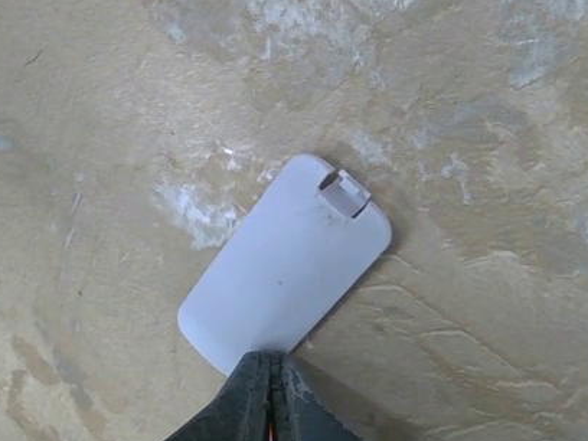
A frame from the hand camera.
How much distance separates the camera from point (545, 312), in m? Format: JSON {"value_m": 0.125}
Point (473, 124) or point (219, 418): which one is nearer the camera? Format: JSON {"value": "point (219, 418)"}
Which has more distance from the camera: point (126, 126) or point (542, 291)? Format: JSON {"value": "point (126, 126)"}
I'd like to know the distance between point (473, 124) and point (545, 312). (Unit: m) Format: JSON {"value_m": 0.040}
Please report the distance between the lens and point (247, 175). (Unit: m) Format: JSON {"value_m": 0.143}
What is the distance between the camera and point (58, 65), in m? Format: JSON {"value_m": 0.156}
